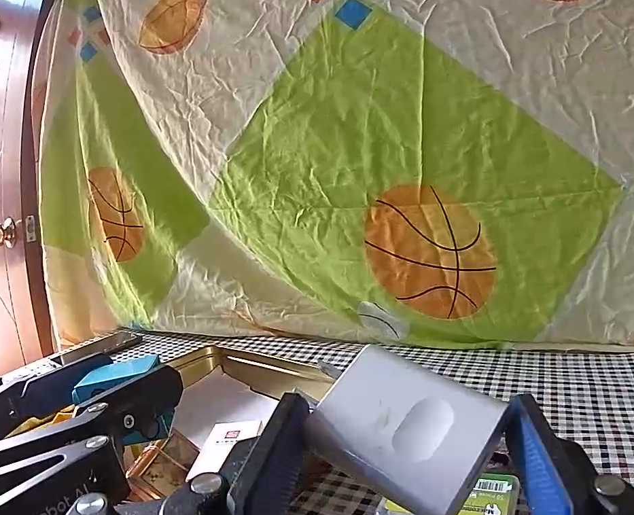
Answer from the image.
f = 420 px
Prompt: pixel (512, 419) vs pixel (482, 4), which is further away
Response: Pixel (482, 4)

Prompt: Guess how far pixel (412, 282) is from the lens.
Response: Roughly 47.6 cm

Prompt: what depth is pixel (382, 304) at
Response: Roughly 50.4 cm

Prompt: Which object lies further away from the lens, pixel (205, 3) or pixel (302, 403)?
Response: Pixel (205, 3)

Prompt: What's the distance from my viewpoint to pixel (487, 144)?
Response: Roughly 42.3 cm

